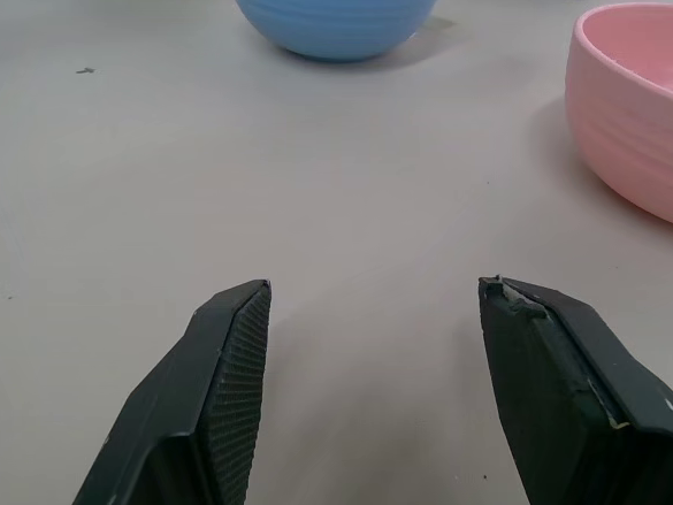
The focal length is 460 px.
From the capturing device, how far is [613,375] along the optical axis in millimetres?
62

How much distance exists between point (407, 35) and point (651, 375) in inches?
9.59

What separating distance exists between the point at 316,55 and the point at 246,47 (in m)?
0.046

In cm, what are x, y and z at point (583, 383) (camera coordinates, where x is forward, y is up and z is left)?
(6.2, -1.8, -3.4)

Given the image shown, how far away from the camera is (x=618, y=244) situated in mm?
160

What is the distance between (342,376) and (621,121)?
0.434 ft

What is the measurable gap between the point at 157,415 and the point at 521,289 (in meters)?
0.066

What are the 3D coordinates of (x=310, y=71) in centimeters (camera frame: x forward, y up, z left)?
(24.3, 9.7, 1.4)

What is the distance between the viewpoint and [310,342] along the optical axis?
11.6cm

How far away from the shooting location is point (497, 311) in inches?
3.58

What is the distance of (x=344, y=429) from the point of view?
0.328ft

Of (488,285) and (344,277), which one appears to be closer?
(488,285)

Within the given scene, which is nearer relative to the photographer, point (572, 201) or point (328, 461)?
point (328, 461)

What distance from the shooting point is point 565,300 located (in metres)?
0.078

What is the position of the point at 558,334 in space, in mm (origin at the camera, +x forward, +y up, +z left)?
(70, -13, -34)

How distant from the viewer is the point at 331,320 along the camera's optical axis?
0.122 meters

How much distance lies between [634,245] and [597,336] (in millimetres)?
114

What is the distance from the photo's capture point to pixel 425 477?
0.092m

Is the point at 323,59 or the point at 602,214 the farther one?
the point at 323,59

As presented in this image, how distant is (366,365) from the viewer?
0.365ft

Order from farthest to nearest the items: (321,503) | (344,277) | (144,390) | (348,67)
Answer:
(348,67)
(344,277)
(321,503)
(144,390)

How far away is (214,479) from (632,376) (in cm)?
5.9

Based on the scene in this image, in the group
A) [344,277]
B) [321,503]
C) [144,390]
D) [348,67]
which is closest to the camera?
[144,390]
